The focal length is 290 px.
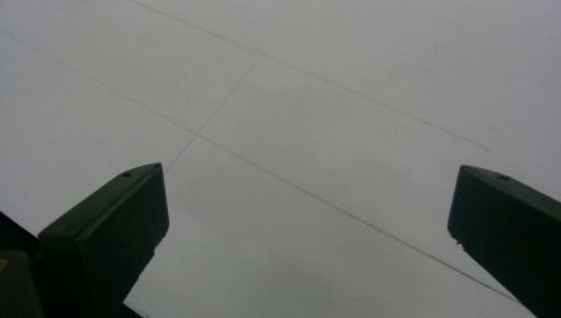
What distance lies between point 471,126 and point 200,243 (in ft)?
0.692

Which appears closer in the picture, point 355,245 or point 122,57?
point 355,245

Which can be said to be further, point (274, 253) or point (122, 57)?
point (122, 57)

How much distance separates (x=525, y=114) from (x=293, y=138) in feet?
0.593

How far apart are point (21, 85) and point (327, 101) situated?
0.812ft

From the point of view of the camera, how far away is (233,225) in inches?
7.13

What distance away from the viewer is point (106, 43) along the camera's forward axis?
10.02 inches

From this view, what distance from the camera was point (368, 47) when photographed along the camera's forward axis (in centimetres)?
25.3

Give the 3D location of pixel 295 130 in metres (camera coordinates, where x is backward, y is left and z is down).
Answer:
(-0.213, -0.012, -0.021)

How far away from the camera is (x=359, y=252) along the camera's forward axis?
0.570ft

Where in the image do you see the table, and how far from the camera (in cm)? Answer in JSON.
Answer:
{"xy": [331, 100], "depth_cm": 22.6}

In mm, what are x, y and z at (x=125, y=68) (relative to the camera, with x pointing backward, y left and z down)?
(-241, 131, -76)

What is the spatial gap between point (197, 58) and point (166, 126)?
0.071 m

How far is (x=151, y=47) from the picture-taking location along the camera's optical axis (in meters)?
0.252

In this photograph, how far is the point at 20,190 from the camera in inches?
7.54

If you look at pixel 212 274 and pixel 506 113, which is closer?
pixel 212 274

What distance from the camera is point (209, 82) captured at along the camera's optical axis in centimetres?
23.4

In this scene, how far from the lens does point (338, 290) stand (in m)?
0.164
